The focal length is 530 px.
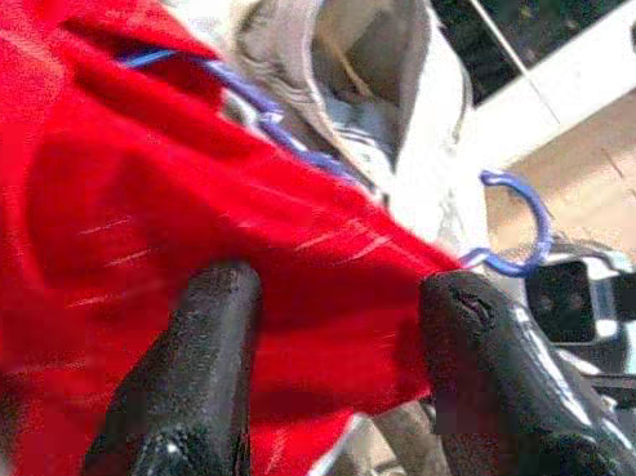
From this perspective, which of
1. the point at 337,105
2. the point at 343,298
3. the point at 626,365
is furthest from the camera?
the point at 337,105

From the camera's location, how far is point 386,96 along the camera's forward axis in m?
0.42

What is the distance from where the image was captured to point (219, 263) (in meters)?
0.09

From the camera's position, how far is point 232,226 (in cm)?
10.2

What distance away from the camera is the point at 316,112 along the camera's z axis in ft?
1.17

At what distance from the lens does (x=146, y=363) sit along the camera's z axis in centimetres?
6.6

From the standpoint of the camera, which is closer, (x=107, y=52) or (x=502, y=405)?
(x=502, y=405)

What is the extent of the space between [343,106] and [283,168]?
297 millimetres

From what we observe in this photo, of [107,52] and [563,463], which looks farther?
[107,52]

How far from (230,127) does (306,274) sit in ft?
0.18

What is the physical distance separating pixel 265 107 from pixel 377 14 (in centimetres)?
21.1

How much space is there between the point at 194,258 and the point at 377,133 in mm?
327

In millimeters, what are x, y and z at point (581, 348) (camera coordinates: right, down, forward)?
(129, 55, 257)

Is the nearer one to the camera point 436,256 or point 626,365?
point 436,256

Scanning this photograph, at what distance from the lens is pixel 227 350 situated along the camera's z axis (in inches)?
2.70

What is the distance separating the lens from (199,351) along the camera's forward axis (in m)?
0.07

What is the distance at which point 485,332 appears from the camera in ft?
0.24

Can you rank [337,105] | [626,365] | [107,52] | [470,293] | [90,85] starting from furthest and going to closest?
[337,105], [626,365], [107,52], [90,85], [470,293]

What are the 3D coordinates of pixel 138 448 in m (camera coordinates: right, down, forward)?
(-0.020, 0.023, 0.055)

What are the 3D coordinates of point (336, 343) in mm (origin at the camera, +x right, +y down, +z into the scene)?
(4, 22, 109)

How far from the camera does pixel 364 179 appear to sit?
1.350 feet

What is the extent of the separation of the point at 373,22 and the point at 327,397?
1.161 feet
